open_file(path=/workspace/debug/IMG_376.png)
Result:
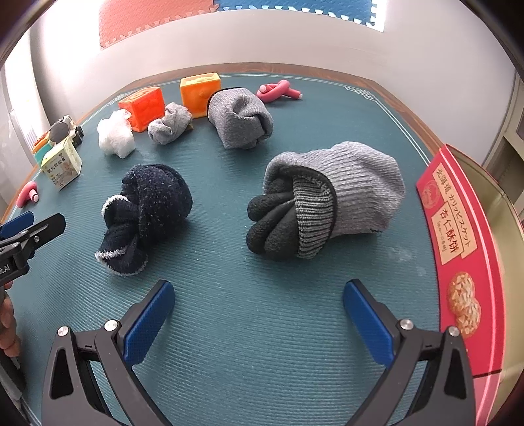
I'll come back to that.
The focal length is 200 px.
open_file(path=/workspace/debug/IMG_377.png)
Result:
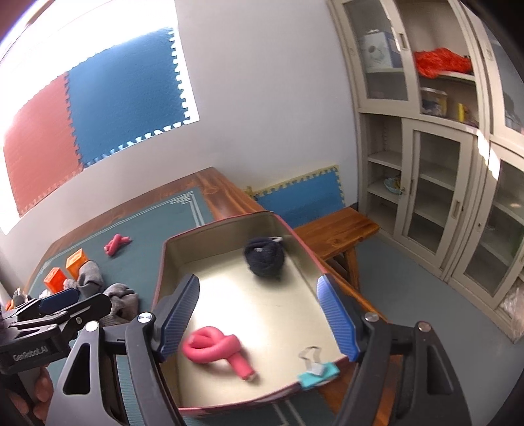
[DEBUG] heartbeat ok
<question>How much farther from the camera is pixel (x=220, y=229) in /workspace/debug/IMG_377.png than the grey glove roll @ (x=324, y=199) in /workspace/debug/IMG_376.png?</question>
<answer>220 mm</answer>
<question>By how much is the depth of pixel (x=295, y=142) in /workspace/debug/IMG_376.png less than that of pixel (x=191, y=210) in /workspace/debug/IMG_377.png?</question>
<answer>305 mm</answer>
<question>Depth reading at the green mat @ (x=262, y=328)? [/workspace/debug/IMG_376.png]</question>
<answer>103 mm</answer>
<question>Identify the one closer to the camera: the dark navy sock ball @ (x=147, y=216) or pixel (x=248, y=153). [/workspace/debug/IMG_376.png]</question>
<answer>The dark navy sock ball @ (x=147, y=216)</answer>
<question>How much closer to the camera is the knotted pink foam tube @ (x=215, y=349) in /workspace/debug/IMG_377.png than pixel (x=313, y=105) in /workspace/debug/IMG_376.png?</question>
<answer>119 mm</answer>
